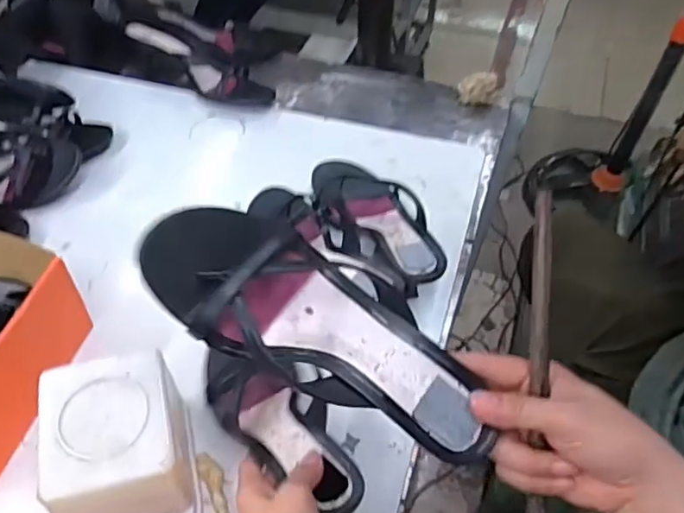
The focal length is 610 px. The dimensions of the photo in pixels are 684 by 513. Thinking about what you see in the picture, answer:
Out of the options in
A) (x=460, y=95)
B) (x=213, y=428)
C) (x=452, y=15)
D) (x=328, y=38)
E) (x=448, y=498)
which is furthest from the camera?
(x=452, y=15)

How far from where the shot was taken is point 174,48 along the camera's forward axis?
0.900 m

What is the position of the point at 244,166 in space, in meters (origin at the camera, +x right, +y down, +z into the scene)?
(-0.129, -0.118, 0.797)

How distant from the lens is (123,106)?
2.738 feet

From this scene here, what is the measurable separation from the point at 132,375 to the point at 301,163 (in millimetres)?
417

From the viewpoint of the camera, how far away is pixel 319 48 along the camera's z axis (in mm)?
1380

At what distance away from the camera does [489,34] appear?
2429 mm

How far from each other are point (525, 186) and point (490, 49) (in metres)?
0.751

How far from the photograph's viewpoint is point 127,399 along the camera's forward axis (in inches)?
17.43

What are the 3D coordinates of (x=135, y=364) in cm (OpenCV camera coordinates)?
(-16.3, 8.5, 46.5)

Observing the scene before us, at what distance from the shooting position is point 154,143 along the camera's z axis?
805 mm

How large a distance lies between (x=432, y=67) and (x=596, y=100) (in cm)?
57.4

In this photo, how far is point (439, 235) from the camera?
718mm

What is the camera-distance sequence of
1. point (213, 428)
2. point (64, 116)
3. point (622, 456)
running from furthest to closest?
point (64, 116)
point (213, 428)
point (622, 456)

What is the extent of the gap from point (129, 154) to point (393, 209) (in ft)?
1.177

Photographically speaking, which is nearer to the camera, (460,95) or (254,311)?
(254,311)

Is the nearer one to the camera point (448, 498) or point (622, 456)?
point (622, 456)

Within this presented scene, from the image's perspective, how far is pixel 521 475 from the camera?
37.6cm

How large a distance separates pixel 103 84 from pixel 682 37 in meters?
1.189

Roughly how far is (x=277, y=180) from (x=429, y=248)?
0.833 feet

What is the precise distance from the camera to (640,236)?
1093 mm

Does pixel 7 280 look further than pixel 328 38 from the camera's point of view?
No

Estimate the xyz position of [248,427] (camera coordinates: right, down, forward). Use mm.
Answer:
(-81, 147, 512)
